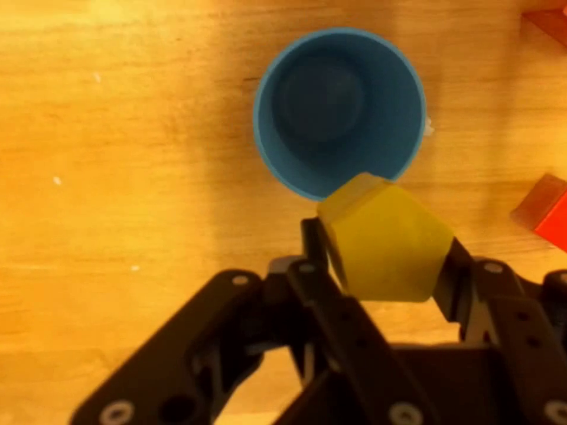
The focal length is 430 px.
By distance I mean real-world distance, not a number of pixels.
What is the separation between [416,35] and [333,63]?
0.054 m

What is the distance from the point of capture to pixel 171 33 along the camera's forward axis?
0.261 m

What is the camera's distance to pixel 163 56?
0.265 metres

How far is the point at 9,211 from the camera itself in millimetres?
300

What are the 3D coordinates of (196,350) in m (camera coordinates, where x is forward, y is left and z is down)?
(0.092, 0.018, 0.029)

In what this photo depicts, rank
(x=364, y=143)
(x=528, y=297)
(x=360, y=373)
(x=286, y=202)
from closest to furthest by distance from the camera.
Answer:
1. (x=360, y=373)
2. (x=528, y=297)
3. (x=364, y=143)
4. (x=286, y=202)

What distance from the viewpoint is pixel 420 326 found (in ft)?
1.087

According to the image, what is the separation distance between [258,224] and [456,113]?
0.150 meters

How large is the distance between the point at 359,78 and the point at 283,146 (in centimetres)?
6.8

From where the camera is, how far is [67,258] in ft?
1.021

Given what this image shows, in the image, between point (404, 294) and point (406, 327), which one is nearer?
point (404, 294)

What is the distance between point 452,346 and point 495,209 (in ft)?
0.761

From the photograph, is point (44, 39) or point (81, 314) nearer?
point (44, 39)

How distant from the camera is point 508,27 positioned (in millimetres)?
257

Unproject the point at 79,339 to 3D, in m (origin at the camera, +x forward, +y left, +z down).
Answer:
(0.334, 0.154, 0.096)

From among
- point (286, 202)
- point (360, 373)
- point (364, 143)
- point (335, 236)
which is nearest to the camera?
point (360, 373)

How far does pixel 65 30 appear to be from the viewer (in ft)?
0.859

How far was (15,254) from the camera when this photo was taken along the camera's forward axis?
1.019 feet

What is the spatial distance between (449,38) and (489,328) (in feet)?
0.714

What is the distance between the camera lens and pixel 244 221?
301 millimetres

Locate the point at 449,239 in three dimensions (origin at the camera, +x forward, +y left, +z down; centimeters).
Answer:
(13.6, -5.3, 0.9)

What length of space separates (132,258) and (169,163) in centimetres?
7.6

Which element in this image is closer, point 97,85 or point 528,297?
point 528,297
